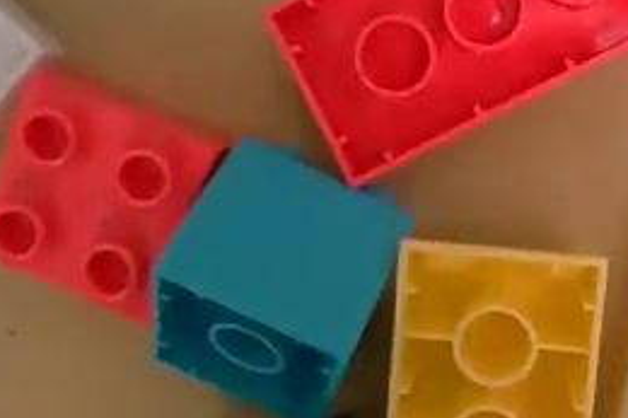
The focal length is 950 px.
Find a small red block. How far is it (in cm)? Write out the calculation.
Position in the image: (102, 192)
Edge pixels: (55, 285), (132, 103)
Size in the image = √((132 − 55)² + (285 − 103)²) = 198 px
Physical size ≈ 3.2 cm
Distance from the camera = focal length × physical size ÷ size in the image = 950 × 3.2 ÷ 198 = 15.4 cm
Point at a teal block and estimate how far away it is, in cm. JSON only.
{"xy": [281, 283], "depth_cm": 14.3}
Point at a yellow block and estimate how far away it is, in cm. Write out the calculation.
Position in the image: (489, 395)
Edge pixels: (390, 385), (592, 405)
Size in the image = √((592 − 390)² + (405 − 385)²) = 203 px
Physical size ≈ 3.2 cm
Distance from the camera = focal length × physical size ÷ size in the image = 950 × 3.2 ÷ 203 = 15.0 cm
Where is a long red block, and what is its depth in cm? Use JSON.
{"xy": [491, 1], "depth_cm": 15.2}
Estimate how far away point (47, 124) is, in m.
0.150
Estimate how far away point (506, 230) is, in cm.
16.9
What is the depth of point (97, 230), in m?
0.150
